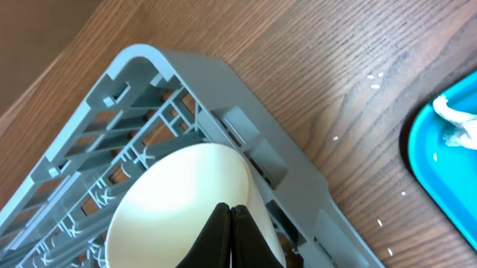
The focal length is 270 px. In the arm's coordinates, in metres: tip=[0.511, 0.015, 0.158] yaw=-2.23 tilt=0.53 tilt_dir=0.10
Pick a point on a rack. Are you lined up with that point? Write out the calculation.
Rack: pixel (291, 174)
Where the gripper would land: (285, 156)
Offset right in the image ≈ 0.007 m
Offset up in the image ≈ -0.011 m
Image right, in the arm's axes = (cos(yaw), sin(yaw)) = (cos(-2.23), sin(-2.23)) = (-0.612, -0.790)
Image up, in the arm's axes = (-sin(yaw), cos(yaw)) = (0.790, -0.612)
Move = offset right * image right + offset up * image up = 0.007 * (-0.612, -0.790) + (-0.011) * (0.790, -0.612) = (-0.013, 0.001) m
Goal = tip + move = (0.511, 0.015) + (-0.013, 0.001) = (0.498, 0.016) m
Length of the move = sqrt((-0.013)^2 + 0.001^2) = 0.013 m
Lined up (within 0.02 m)? 0.013 < 0.02, so yes
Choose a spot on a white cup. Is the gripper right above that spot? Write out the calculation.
White cup: pixel (177, 199)
Where the gripper would land: (285, 156)
Offset right in the image ≈ -0.052 m
Offset up in the image ≈ -0.018 m
Image right, in the arm's axes = (cos(yaw), sin(yaw)) = (cos(-2.23), sin(-2.23)) = (-0.612, -0.790)
Image up, in the arm's axes = (-sin(yaw), cos(yaw)) = (0.790, -0.612)
Move = offset right * image right + offset up * image up = -0.052 * (-0.612, -0.790) + (-0.018) * (0.790, -0.612) = (0.018, 0.052) m
Goal = tip + move = (0.511, 0.015) + (0.018, 0.052) = (0.529, 0.067) m
Length of the move = sqrt(0.018^2 + 0.052^2) = 0.055 m
Lined up (within 0.02 m)? 0.055 >= 0.02, so no
